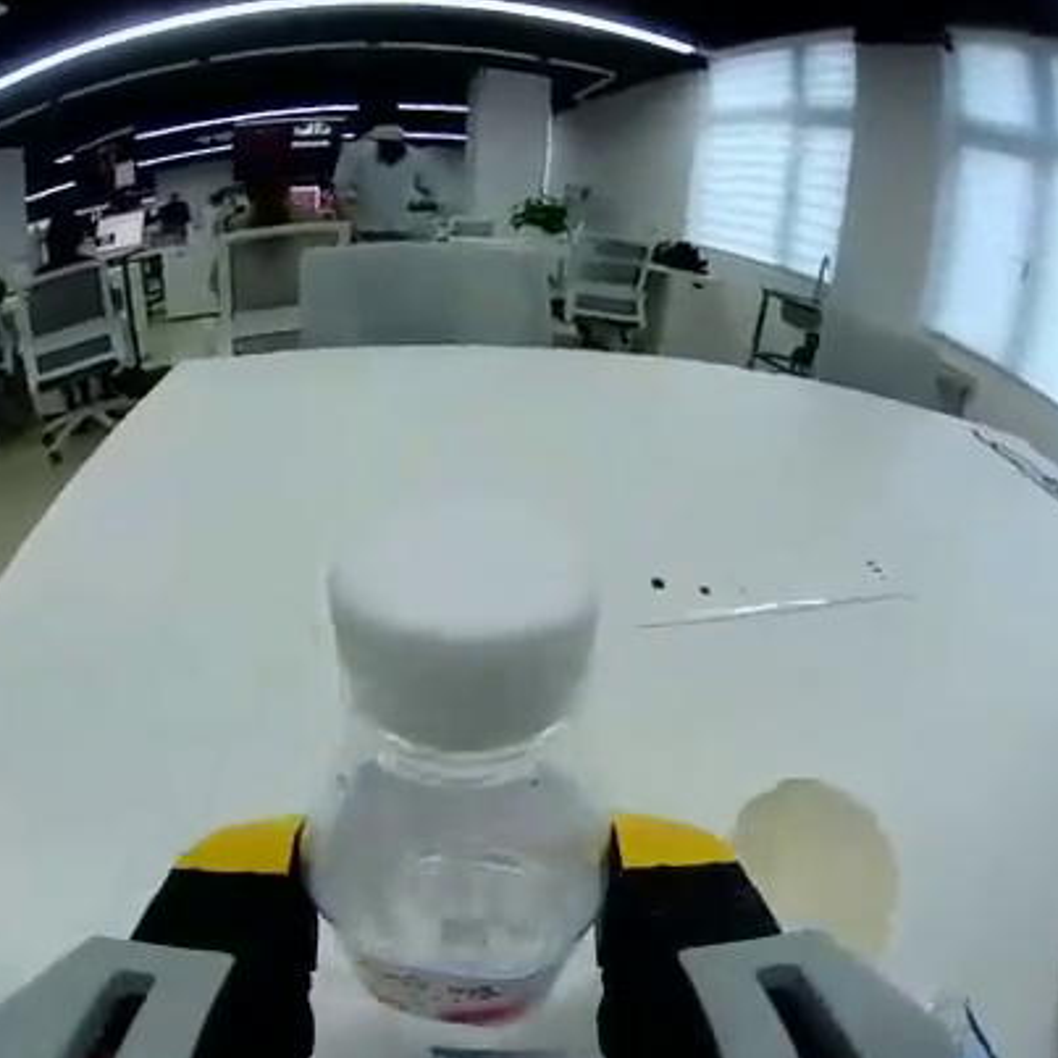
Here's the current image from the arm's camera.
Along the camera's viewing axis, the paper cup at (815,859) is 12 centimeters out.
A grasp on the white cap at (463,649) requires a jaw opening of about 3 centimeters.
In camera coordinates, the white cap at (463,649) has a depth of 5 centimeters.
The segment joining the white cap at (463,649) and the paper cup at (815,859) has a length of 14 centimeters.
